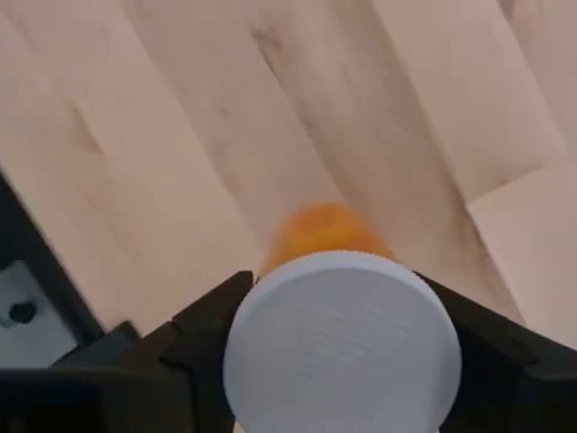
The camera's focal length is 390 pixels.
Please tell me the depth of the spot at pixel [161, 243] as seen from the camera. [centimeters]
roughly 19.8 cm

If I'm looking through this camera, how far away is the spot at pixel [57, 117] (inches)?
roughly 7.7 in

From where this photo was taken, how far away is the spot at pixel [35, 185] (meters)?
roughly 0.204 m

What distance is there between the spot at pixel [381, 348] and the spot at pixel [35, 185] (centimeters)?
roughly 20.6 cm

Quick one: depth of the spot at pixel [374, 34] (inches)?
roughly 6.4 in

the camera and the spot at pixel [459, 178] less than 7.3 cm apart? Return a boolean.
false

